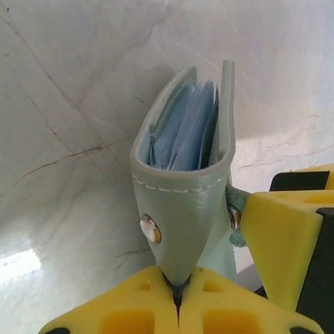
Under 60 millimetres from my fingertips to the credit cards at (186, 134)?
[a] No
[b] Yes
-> [b]
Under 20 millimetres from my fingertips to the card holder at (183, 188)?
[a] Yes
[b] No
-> [b]
